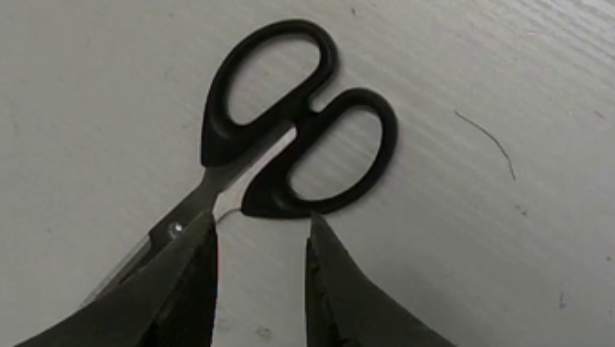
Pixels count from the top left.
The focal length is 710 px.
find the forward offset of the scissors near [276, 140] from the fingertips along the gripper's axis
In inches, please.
2.8 in
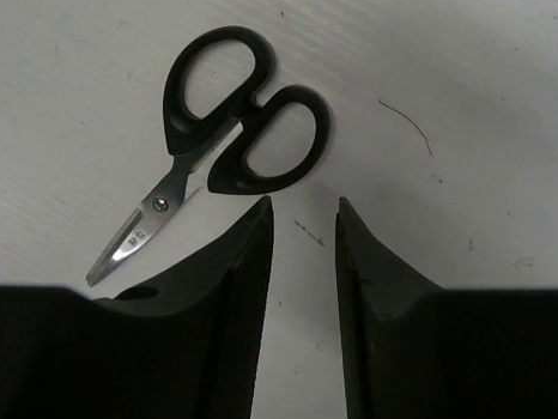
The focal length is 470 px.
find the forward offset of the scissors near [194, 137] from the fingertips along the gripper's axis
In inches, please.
1.6 in
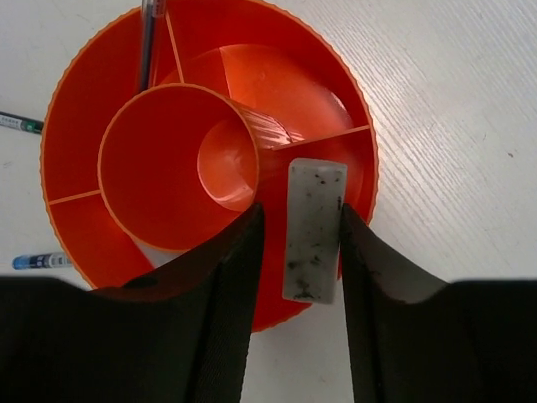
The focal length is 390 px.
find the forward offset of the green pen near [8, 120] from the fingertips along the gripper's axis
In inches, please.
4.4 in
